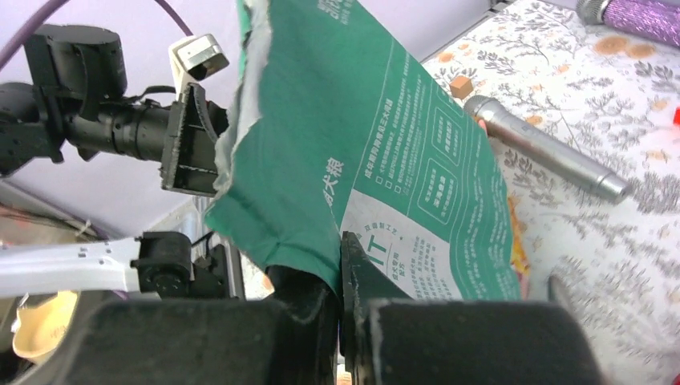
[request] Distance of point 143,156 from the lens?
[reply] 36 centimeters
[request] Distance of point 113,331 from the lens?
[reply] 3 centimeters
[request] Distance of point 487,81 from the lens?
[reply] 57 centimeters
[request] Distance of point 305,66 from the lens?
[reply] 14 centimeters
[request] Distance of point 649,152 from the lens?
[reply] 38 centimeters
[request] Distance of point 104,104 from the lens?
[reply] 34 centimeters
